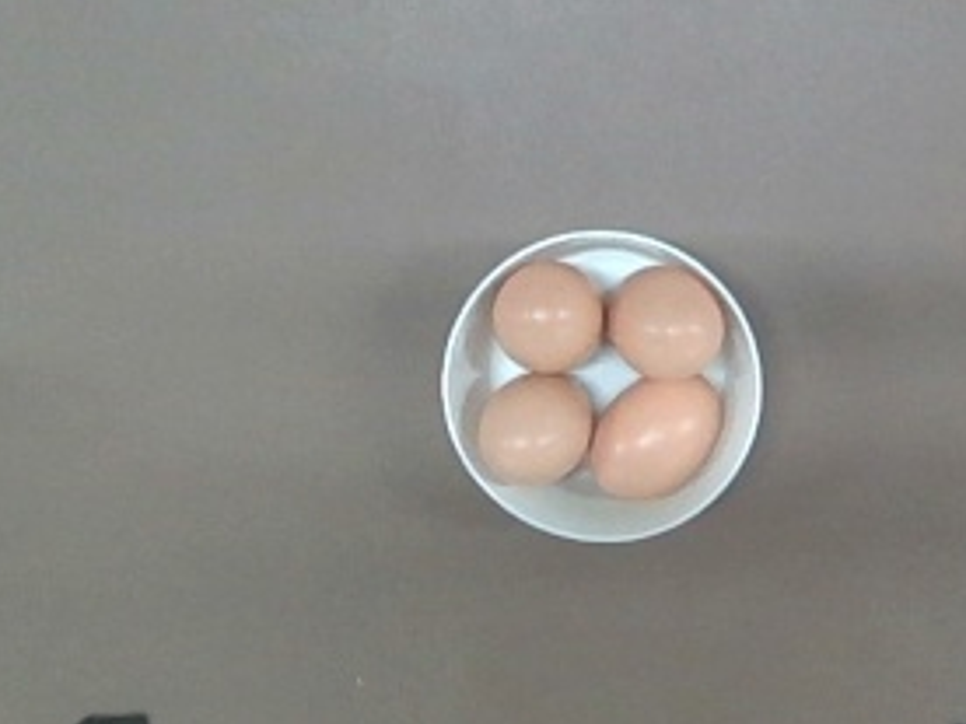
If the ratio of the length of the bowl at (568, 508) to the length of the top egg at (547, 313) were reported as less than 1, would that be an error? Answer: Yes
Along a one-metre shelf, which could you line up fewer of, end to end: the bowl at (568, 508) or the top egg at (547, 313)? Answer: The bowl
